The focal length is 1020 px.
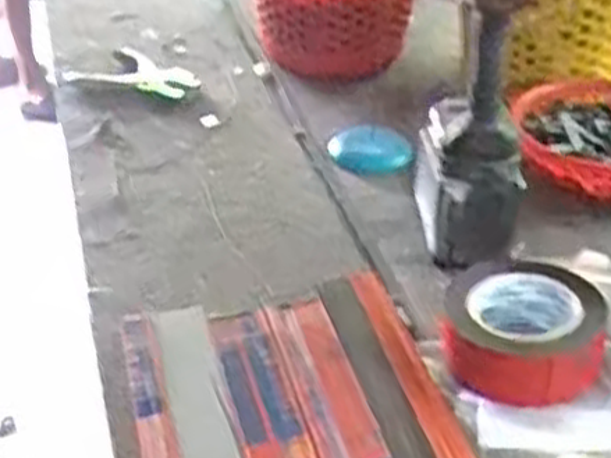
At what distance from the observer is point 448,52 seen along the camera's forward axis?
1278 mm

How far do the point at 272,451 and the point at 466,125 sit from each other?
328mm

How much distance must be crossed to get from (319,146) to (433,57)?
243 mm

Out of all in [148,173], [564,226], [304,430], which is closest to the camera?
[304,430]

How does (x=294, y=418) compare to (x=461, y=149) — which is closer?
(x=294, y=418)

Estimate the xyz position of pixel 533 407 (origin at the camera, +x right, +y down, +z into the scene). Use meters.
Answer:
(0.172, 0.134, 0.781)

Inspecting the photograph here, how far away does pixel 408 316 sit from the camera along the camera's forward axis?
889 millimetres

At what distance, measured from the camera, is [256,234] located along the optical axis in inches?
38.93

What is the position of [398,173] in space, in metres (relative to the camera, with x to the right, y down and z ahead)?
(0.099, -0.059, 1.091)

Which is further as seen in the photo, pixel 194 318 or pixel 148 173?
pixel 148 173

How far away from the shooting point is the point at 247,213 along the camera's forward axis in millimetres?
1077

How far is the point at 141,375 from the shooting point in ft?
2.54

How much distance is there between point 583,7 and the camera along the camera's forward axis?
3.565 feet

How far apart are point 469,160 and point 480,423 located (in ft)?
0.78

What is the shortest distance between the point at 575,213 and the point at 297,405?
1.276ft

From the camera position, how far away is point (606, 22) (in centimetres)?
110.1

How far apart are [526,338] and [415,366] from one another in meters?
0.09

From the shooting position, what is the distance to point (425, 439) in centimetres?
71.0

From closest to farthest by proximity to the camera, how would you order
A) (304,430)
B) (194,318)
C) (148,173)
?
(304,430)
(194,318)
(148,173)

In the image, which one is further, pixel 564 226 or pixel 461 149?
pixel 564 226

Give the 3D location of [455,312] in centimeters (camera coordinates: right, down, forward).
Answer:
(11.7, 6.5, 80.6)

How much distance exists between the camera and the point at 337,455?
711mm

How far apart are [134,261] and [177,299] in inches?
2.89
